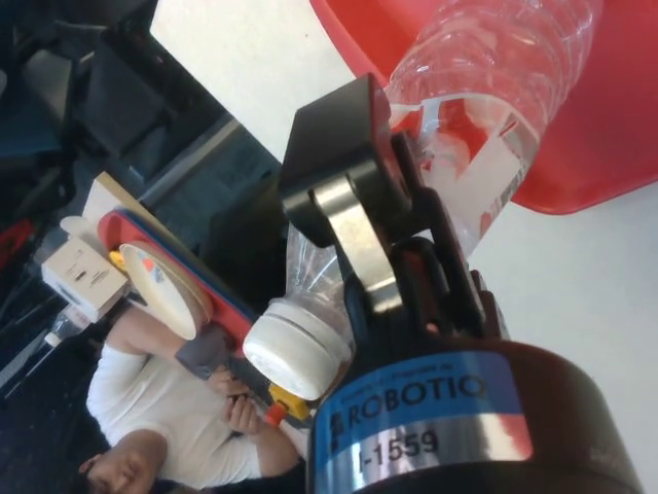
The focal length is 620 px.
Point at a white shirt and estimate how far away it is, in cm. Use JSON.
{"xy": [138, 391], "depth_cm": 169.5}
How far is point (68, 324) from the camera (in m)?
1.42
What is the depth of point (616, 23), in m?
0.32
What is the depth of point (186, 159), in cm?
148.1
